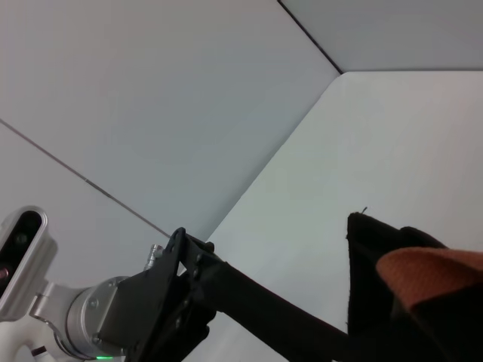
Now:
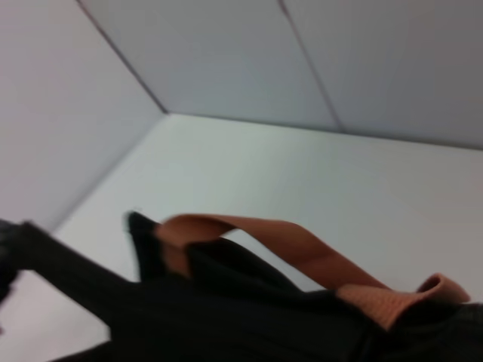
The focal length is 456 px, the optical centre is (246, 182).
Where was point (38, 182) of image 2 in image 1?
[227, 158]
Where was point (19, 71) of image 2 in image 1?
[202, 49]
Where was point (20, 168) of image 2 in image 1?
[211, 145]
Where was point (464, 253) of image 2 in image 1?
out of view
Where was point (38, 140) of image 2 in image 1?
[224, 117]
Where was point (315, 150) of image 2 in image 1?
out of view
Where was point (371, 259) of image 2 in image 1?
out of view
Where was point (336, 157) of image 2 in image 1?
out of view
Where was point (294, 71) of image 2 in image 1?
out of view
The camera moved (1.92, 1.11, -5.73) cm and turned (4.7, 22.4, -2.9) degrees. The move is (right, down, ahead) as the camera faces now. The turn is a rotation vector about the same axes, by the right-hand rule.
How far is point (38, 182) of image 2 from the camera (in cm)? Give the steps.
Match in image 1: (227, 158)
Lens distortion: small
Corrected for the turn = (227, 158) rotated by (-4.7, -22.4, 2.9) degrees = (36, 189)
Disparity in y = 189 - 182 = 7 px, too small to triangulate
Depth by eye ≈ 76.1 cm
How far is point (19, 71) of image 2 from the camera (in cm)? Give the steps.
Match in image 1: (202, 49)
Lens distortion: small
Corrected for the turn = (202, 49) rotated by (-4.7, -22.4, 2.9) degrees = (15, 69)
Disparity in x = 15 - 19 = -4 px, too small to triangulate
Depth by eye ≈ 70.9 cm
